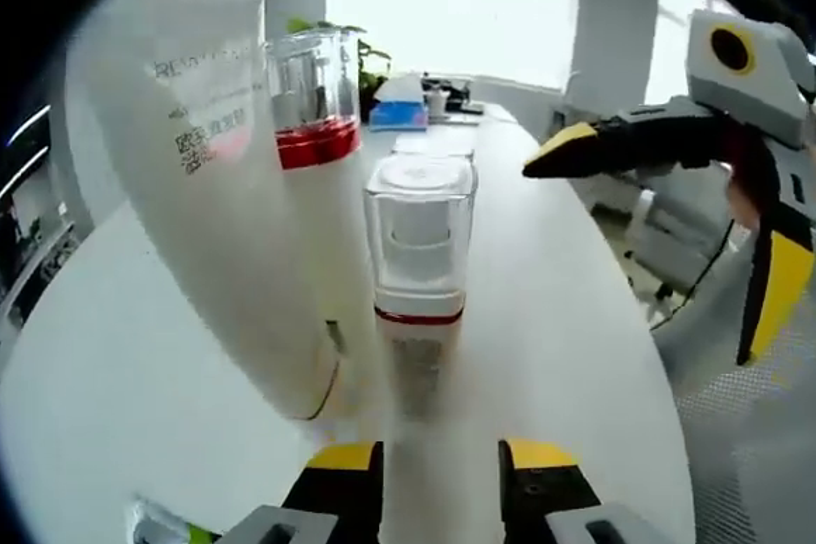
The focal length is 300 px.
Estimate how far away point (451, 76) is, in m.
1.516
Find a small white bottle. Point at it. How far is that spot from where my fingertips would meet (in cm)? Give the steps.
Where the fingertips would meet: pixel (427, 430), depth ~ 12.4 cm
Small white bottle: pixel (420, 194), depth ~ 6.3 cm
Forward = object depth - fingertip depth = 6.3 - 12.4 = -6.1 cm
Right of the fingertips ~ 0.0 cm
Down from the fingertips ~ -7.8 cm
Total distance = sqrt(forward**2 + right**2 + down**2) = sqrt((-6.1)**2 + 0.0**2 + (-7.8)**2) = 9.9 cm
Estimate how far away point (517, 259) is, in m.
0.251
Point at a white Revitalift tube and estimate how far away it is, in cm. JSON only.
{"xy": [229, 253], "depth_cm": 5.6}
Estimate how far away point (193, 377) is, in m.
0.151
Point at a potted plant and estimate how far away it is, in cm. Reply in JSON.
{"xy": [370, 80], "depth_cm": 64.6}
